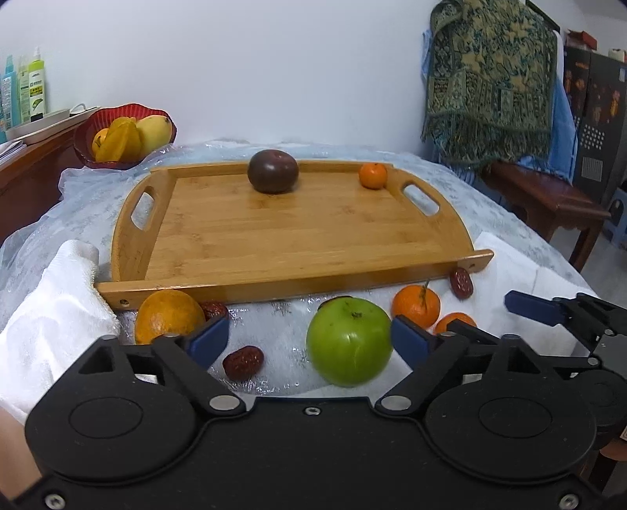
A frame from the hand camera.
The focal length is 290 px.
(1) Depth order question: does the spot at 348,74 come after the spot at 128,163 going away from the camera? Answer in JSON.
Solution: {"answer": true}
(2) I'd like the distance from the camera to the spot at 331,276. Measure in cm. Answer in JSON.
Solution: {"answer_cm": 22.5}
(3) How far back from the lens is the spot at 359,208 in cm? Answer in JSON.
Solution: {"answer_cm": 35.5}
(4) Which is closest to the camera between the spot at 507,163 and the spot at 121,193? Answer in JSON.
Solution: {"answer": "spot at 121,193"}
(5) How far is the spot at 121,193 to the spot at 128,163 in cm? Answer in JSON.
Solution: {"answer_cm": 9.7}
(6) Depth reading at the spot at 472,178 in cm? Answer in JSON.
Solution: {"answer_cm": 76.2}
